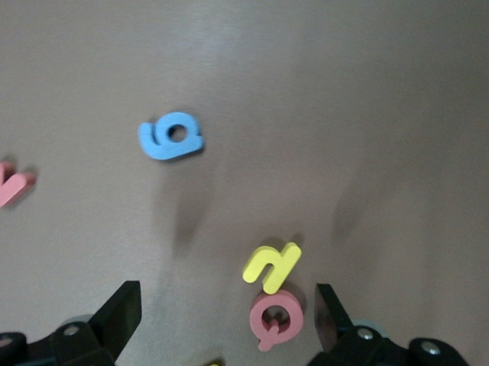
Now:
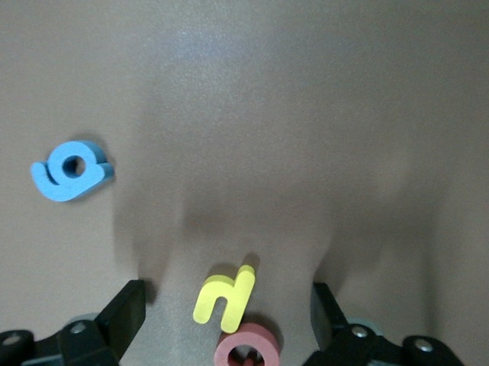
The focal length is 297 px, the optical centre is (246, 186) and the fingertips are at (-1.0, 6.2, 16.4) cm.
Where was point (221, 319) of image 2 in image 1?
[266, 281]
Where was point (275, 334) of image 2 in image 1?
[301, 302]
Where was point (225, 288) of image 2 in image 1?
[275, 257]
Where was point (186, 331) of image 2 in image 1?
[230, 288]
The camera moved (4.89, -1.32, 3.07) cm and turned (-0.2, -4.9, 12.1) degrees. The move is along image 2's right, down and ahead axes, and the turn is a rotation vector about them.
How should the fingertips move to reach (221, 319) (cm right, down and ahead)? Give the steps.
In image 1: (266, 281)
Lens distortion: small
Corrected for the turn = (266, 281) rotated by (0.2, 4.9, -12.1) degrees = (311, 272)
Shift in x = 311 - 221 = 90 px
Pixels from centre = 311 - 246 = 65 px
Depth = (focal length * move right - pixels from centre * move ahead) / shift = (297 * 4.89 - 65 * 3.07) / 90 = (1452.33 - 199.55) / 90 = 1252.78 / 90 = 13.9 cm
Right of the camera = (x - centre x) * depth / focal length = (221 - 246) * 13.9 / 297 = -1.2 cm
Down from the camera = (y - centre y) * depth / focal length = (319 - 186) * 13.9 / 297 = 6.2 cm
Offset = (right, down, depth) - fingertips = (-1.2, 6.2, 13.9) - (-1.0, 6.2, 16.4) = (-0.2, 0.0, -2.5) cm
Between the fingers? maybe
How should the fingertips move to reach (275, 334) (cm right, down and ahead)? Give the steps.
In image 1: (301, 302)
Lens distortion: small
Corrected for the turn = (301, 302) rotated by (0.2, 4.9, -12.1) degrees = (351, 286)
Shift in x = 351 - 275 = 76 px
Pixels from centre = 351 - 246 = 105 px
Depth = (focal length * move right - pixels from centre * move ahead) / shift = (297 * 4.89 - 105 * 3.07) / 76 = (1452.33 - 322.35) / 76 = 1129.98 / 76 = 14.9 cm
Right of the camera = (x - centre x) * depth / focal length = (275 - 246) * 14.9 / 297 = 1.5 cm
Down from the camera = (y - centre y) * depth / focal length = (334 - 186) * 14.9 / 297 = 7.4 cm
Offset = (right, down, depth) - fingertips = (1.5, 7.4, 14.9) - (-1.0, 6.2, 16.4) = (2.5, 1.2, -1.5) cm
Between the fingers? maybe
